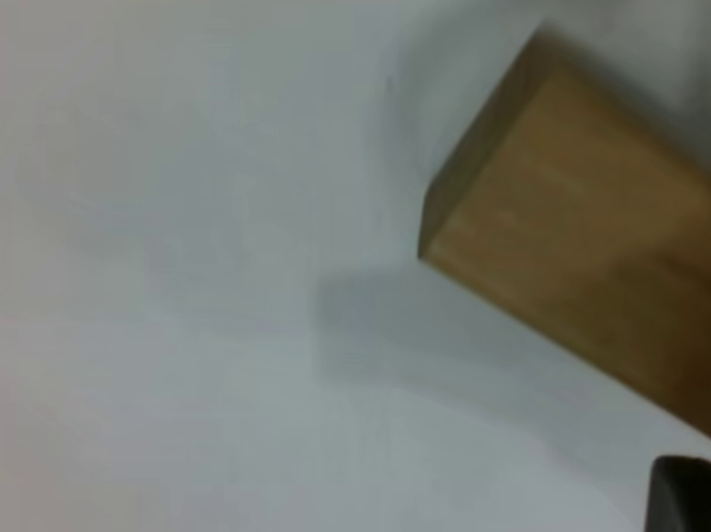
(1) Where along the depth axis is the surface at 464,390, counting from the camera, in centimetres? Reply in plain English.
Solution: That's 18.2 cm.
(2) Can you tell me which is farther away, the surface at 549,84 or the surface at 618,432? Reply in plain English.
Solution: The surface at 618,432, I'd say.
(3) Find the depth of the surface at 128,251. Report lengths in centimetres. Reply in plain English.
Solution: About 17.7 cm from the camera.
(4) Say the depth of the surface at 287,161. Report lengths in centimetres. Reply in plain English.
Solution: That's 16.7 cm.
(5) Tell me how far into the scene the surface at 60,107 sits, measured from the camera. Report lengths in centimetres. Reply in plain English.
Solution: It's roughly 16.7 cm from the lens.
(6) What distance is the surface at 62,381 from the camera at, in centimetres? Reply in plain English.
Solution: It's roughly 19.0 cm from the lens.
